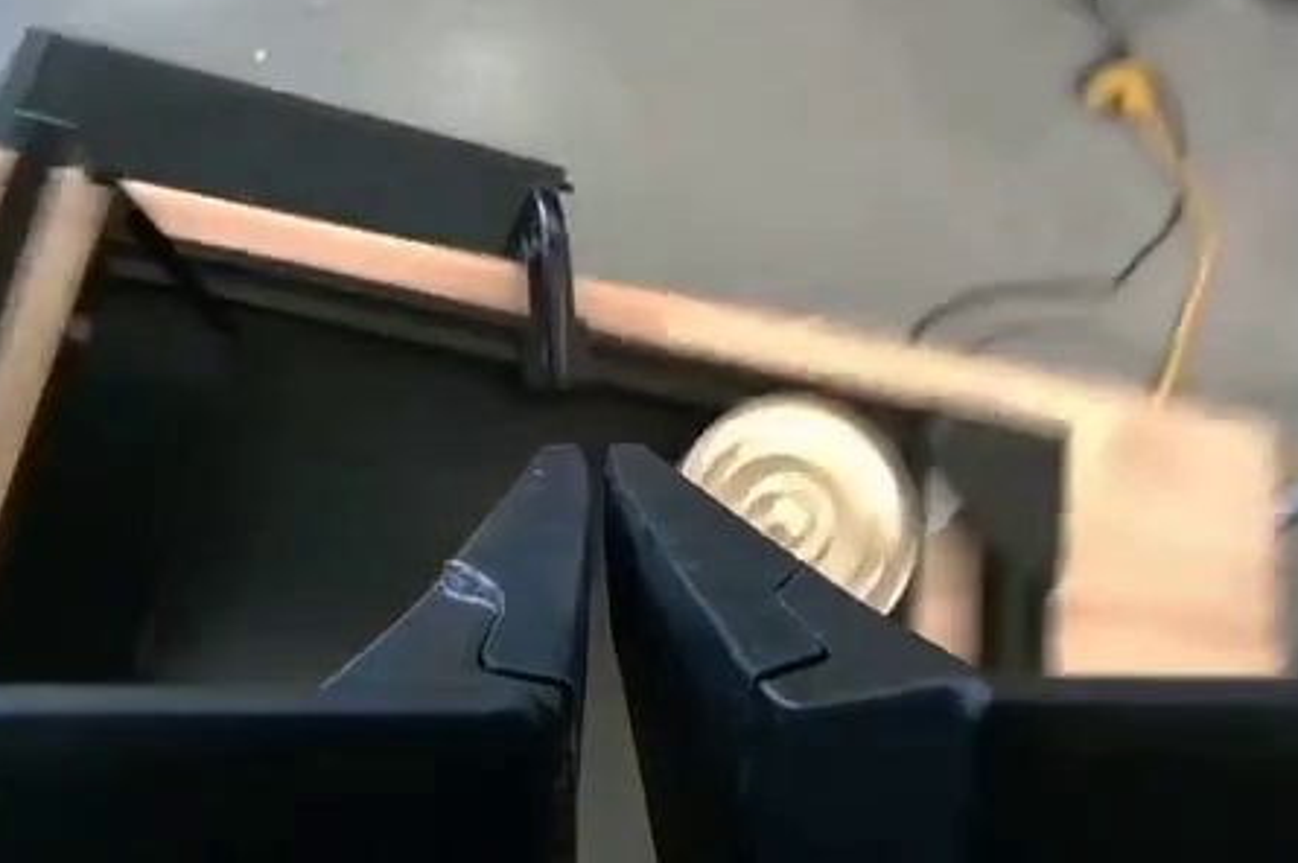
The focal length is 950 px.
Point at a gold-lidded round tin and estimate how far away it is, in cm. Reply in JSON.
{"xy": [803, 470], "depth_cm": 37.4}
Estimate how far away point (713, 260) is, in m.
1.37
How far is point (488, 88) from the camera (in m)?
1.40
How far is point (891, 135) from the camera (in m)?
1.46
